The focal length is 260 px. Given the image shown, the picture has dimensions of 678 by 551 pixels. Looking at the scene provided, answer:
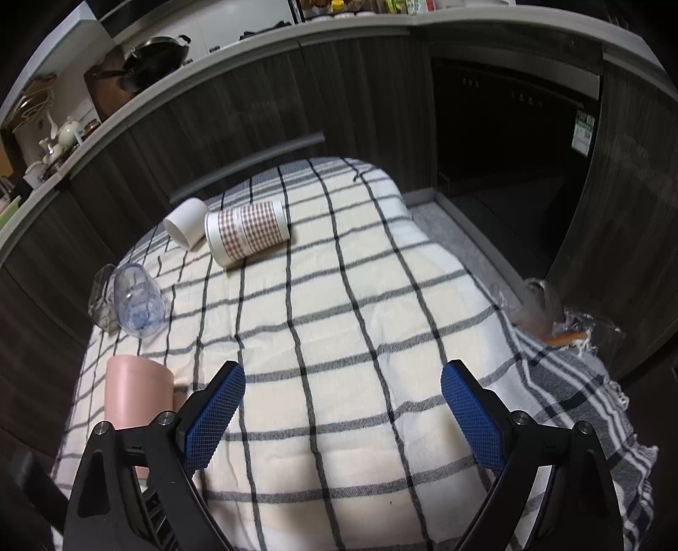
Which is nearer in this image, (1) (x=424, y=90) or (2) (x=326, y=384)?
(2) (x=326, y=384)

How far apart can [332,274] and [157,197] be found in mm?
850

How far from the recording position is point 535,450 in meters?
0.048

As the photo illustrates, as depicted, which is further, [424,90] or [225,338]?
[424,90]

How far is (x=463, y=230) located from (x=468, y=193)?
18.9 centimetres

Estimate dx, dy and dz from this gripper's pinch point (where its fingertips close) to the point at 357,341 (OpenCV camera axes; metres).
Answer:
(0.011, 0.006, 0.087)

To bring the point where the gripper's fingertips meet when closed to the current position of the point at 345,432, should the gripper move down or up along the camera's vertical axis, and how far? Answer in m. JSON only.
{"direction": "down", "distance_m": 0.066}

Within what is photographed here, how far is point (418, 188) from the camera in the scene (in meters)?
0.993

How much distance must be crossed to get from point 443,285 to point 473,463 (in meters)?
0.158

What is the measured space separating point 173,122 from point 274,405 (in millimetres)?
856

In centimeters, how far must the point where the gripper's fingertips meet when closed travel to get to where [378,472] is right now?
9.2

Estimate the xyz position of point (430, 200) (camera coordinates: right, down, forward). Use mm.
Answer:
(384, -399, 1055)

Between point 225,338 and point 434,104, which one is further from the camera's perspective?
point 434,104

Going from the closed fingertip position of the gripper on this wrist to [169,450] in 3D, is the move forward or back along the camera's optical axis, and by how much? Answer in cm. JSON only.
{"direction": "back", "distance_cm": 7.7}

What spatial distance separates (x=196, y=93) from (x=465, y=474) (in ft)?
3.151

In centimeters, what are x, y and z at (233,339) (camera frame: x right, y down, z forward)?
(-10.9, 4.8, 24.2)

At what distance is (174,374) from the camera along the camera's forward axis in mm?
226

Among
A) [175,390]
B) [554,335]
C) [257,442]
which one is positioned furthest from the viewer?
[554,335]

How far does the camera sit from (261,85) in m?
0.570

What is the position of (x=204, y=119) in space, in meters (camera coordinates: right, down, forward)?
(-0.427, -0.527, 0.589)

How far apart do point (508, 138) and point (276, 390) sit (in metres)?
0.705

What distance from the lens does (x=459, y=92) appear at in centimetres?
54.0

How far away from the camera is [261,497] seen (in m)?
0.143

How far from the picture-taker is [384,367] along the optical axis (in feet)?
0.642

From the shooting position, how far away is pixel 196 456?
0.062 m

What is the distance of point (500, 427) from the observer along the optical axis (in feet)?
0.201

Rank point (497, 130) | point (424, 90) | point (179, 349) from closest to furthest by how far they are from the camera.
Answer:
1. point (179, 349)
2. point (497, 130)
3. point (424, 90)
